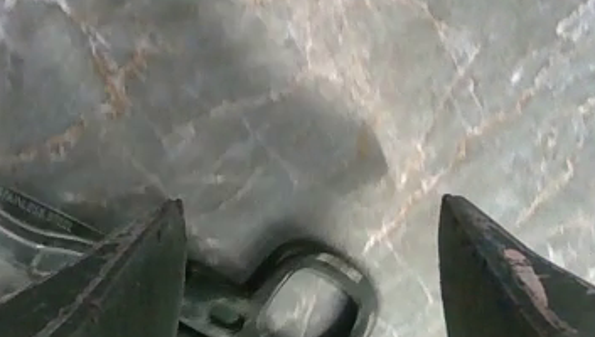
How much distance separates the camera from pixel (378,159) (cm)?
16.5 cm
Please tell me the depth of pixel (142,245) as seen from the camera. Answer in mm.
115 mm
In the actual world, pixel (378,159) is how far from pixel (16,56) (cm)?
7.9 cm
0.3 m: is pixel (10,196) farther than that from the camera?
No
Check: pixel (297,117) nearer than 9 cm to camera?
No
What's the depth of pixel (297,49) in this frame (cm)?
15.2 cm
